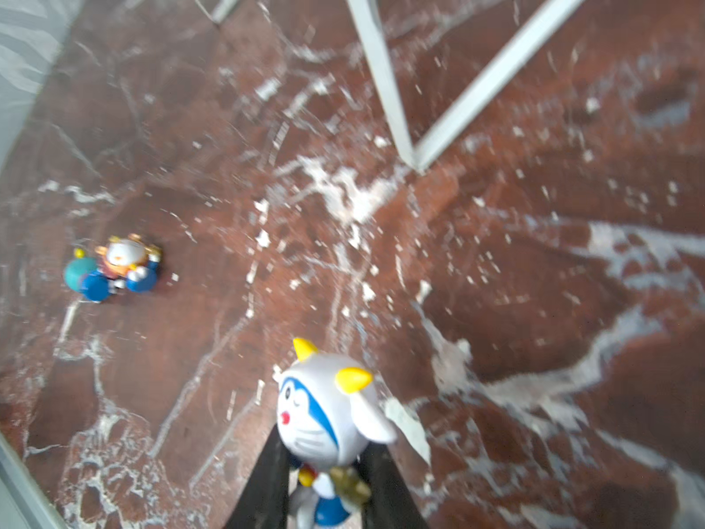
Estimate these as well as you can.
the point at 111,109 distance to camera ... 33.8 centimeters
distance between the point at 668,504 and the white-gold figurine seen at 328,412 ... 12.1 centimeters
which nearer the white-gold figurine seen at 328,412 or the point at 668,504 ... the white-gold figurine seen at 328,412
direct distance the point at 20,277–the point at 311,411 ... 45.5 centimeters
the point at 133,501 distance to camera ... 17.7 centimeters
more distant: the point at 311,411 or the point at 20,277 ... the point at 20,277
